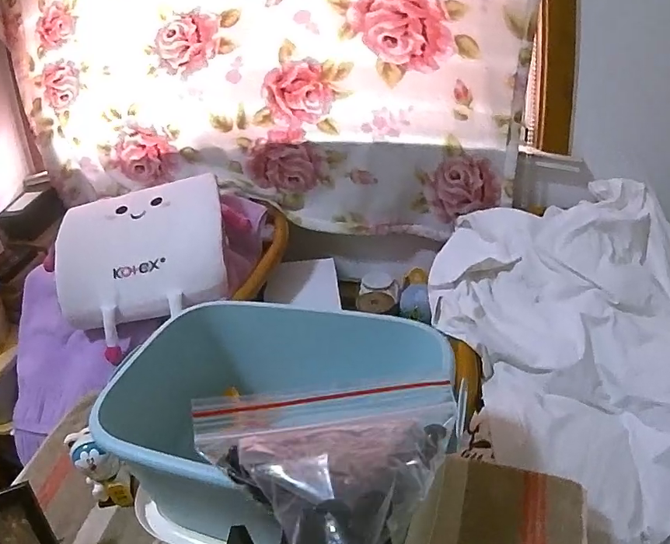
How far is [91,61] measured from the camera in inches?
43.43

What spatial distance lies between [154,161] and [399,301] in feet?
2.416

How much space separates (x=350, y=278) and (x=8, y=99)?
126.1 centimetres

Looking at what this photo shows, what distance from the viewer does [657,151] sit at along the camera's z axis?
87.5cm

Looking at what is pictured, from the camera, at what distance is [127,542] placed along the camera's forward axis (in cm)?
44.2

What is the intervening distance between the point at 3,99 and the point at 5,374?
0.903m

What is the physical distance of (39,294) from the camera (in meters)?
1.013

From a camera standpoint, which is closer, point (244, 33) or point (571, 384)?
point (571, 384)

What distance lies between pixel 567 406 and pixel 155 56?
3.860 ft

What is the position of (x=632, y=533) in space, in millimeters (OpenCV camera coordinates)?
(437, 345, 514)

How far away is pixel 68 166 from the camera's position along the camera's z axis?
1.266 m

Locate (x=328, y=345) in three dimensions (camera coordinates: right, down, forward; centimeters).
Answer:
(-0.8, 8.7, 56.6)

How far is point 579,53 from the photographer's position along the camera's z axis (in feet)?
2.762

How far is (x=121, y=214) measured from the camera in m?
0.948

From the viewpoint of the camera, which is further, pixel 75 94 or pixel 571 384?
pixel 75 94

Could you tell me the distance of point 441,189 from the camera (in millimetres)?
1050

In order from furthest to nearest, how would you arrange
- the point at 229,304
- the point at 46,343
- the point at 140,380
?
1. the point at 46,343
2. the point at 229,304
3. the point at 140,380
